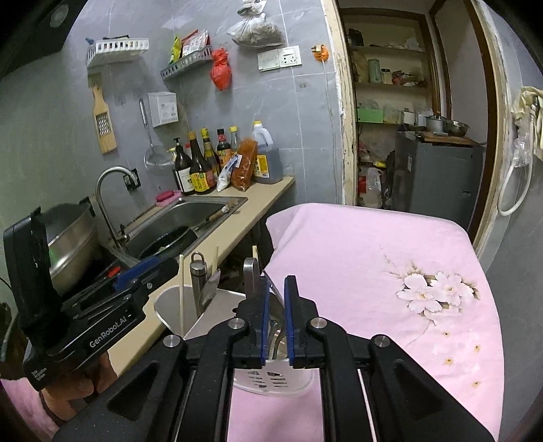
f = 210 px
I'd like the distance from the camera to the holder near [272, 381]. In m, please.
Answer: around 0.174 m
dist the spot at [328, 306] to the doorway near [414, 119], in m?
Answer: around 1.941 m
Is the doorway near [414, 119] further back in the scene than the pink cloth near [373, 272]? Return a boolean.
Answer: true
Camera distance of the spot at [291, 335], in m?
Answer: around 0.072 m
